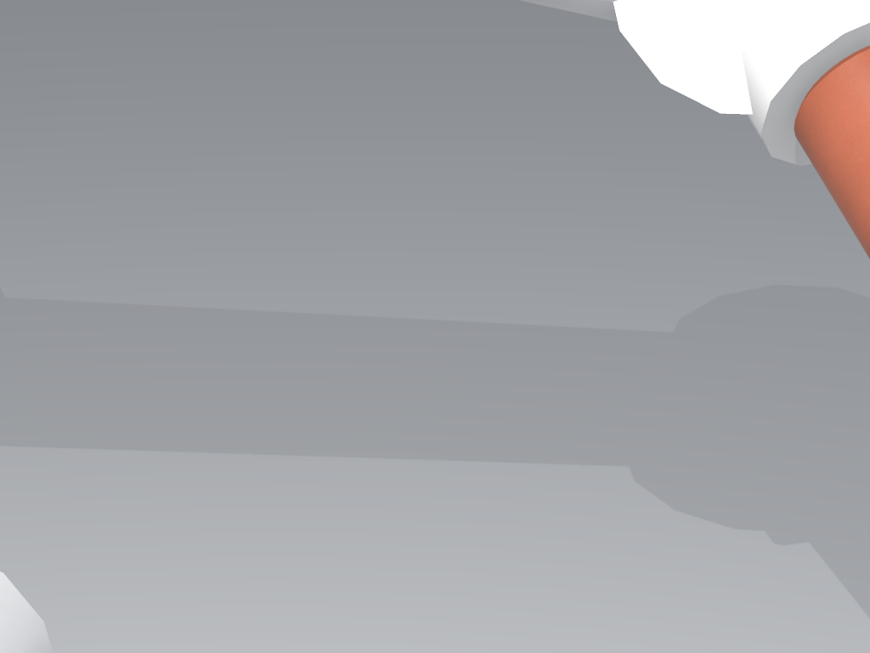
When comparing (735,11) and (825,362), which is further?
(825,362)

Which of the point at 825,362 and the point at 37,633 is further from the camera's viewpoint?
the point at 825,362

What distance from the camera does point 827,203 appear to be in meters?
2.033

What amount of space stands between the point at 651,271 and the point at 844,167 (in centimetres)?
101.1

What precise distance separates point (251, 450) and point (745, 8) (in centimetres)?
70.0

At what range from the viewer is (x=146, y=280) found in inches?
72.57

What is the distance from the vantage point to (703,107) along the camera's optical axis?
2.368 meters

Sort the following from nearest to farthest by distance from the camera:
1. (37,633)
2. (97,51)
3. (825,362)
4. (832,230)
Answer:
(37,633), (825,362), (832,230), (97,51)

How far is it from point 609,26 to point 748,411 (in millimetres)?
1241

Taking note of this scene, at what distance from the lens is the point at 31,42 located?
2.688 m

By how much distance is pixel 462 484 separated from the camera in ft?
4.751

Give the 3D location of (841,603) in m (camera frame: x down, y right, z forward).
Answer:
(0.138, 0.203, 1.285)

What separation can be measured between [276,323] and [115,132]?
603 millimetres

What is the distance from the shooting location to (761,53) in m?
0.858

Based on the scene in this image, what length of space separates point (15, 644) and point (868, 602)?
0.526 meters

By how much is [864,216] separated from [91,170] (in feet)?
4.560

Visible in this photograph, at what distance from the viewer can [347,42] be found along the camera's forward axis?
2.674 meters

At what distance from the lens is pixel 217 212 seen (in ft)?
6.638

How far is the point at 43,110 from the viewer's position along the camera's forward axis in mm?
2377

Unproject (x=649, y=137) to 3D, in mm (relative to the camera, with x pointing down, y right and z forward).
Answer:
(-165, 188, 2256)

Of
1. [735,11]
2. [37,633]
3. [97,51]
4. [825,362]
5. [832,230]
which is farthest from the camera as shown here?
[97,51]

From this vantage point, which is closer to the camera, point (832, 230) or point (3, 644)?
point (3, 644)

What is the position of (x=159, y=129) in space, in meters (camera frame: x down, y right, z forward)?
(-0.175, -0.246, 2.300)
